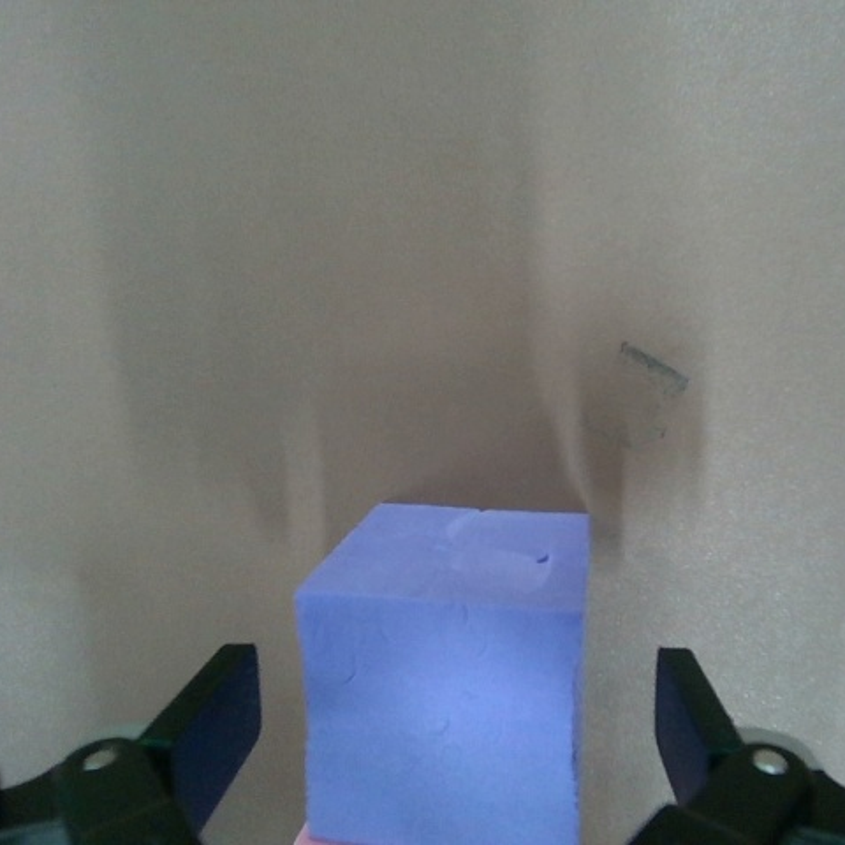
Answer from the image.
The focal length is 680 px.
To line the gripper up with the purple block at x=444, y=671, it should move 0.1 cm left and 1.7 cm up.
